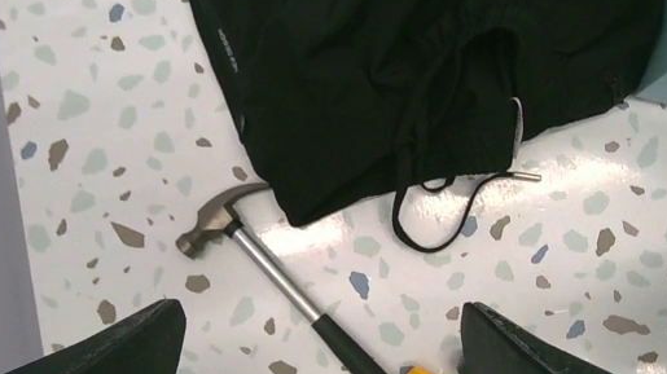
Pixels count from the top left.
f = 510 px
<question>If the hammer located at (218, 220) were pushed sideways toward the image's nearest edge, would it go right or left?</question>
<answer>Left</answer>
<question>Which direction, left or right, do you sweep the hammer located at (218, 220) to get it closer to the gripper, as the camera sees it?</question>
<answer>Right</answer>
